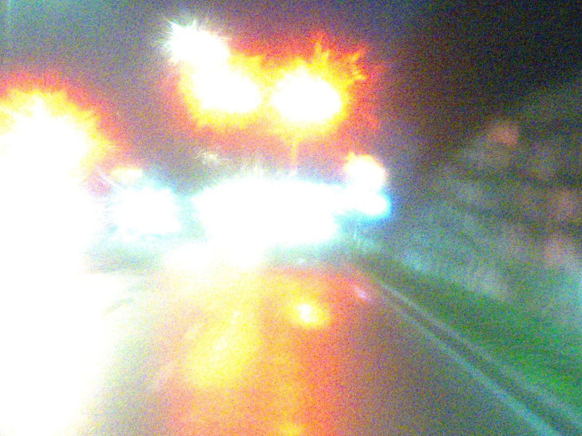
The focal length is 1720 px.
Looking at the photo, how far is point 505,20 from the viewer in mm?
51115

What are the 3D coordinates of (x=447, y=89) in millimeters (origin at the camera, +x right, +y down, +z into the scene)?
(6293, -5130, 68985)

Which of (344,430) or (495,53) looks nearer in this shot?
(344,430)

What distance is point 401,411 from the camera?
44.1ft

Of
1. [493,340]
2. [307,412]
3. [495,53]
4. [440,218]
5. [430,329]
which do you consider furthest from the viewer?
[440,218]

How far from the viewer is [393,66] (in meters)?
68.8

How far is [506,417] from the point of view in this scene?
44.7ft

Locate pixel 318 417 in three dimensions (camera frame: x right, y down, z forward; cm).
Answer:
(21, 152, 1321)

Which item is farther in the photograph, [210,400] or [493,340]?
[493,340]

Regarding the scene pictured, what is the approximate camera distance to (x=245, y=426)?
12.7 meters

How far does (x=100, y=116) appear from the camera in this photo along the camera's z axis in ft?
257

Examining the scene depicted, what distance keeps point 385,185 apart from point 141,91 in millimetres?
14683

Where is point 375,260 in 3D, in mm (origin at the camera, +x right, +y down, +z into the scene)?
(3404, 1708, 69145)

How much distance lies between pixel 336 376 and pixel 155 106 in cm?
6264

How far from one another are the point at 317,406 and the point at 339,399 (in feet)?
1.96

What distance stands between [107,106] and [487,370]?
205ft

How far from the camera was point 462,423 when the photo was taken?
12.9 m

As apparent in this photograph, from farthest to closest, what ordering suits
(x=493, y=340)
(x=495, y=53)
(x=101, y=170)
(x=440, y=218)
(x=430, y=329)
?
(x=101, y=170)
(x=440, y=218)
(x=495, y=53)
(x=430, y=329)
(x=493, y=340)

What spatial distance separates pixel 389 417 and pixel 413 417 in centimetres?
18

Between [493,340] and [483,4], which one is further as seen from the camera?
[483,4]

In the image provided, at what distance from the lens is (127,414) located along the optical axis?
1309cm

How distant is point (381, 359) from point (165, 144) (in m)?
61.1

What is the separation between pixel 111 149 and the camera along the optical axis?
78.4 m
